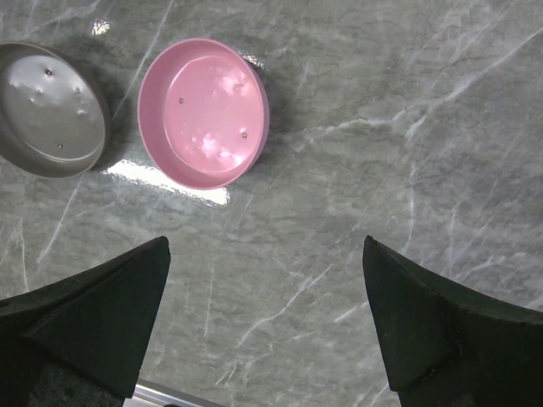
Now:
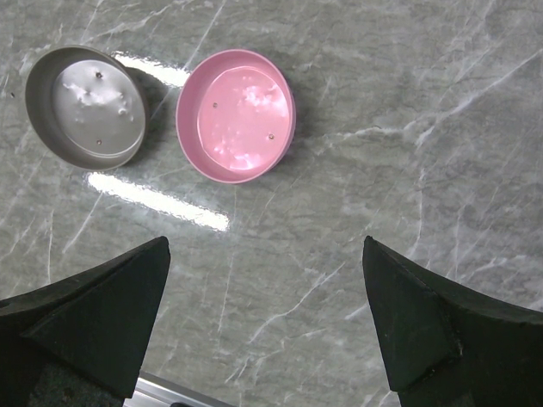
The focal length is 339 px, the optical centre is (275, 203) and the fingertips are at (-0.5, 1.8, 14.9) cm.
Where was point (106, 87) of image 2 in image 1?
[58, 85]
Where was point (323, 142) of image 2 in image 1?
[304, 137]
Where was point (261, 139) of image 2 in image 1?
[234, 138]
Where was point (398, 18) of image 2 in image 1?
out of view
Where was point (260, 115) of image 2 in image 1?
[231, 111]
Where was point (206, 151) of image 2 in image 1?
[176, 153]
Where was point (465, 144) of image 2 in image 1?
[460, 135]
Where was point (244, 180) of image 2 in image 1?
[219, 183]
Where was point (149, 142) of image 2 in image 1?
[114, 143]
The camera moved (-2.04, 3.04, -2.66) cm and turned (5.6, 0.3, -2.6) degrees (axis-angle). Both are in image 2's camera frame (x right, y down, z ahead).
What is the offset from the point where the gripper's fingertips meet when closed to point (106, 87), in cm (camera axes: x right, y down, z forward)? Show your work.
Same point in image 1: (58, 85)
Lens distortion: small
With the camera's turn undone = (58, 85) rotated by (-5.6, -0.3, 2.6) degrees = (67, 111)
Disparity in x = 67 - 106 = -39 px
Pixels from centre = 67 - 275 = -208 px
Depth = (focal length * move right - pixels from centre * move ahead) / disparity = (339 * (-2.04) - (-208) * (-2.66)) / (-39) = (-691.56 - 553.28) / (-39) = -1244.84 / (-39) = 31.9 cm
Right of the camera ~ -16.2 cm
Down from the camera ~ -11.1 cm
From the fingertips = (right, down, depth) - fingertips = (-16.2, -11.1, 31.9) - (-0.5, 1.8, 14.9) = (-15.7, -12.9, 17.0) cm
If I closed now, would that point be between the fingertips? no
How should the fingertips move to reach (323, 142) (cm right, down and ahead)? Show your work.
Same point in image 1: (304, 137)
Lens distortion: small
With the camera's turn undone = (304, 137) rotated by (-5.6, -0.3, 2.6) degrees = (304, 172)
Disparity in y = 172 - 142 = 30 px
Pixels from centre = 172 - 203 = -31 px
Depth = (focal length * move down - pixels from centre * move ahead) / disparity = (339 * 3.04 - (-31) * (-2.66)) / 30 = (1030.56 - 82.46) / 30 = 948.1 / 30 = 31.6 cm
Right of the camera = (x - centre x) * depth / focal length = (323 - 275) * 31.6 / 339 = 4.5 cm
Down from the camera = (y - centre y) * depth / focal length = (142 - 203) * 31.6 / 339 = -5.7 cm
From the fingertips = (right, down, depth) - fingertips = (4.5, -5.7, 31.6) - (-0.5, 1.8, 14.9) = (5.0, -7.5, 16.7) cm
If I closed now, would that point be between the fingertips? no
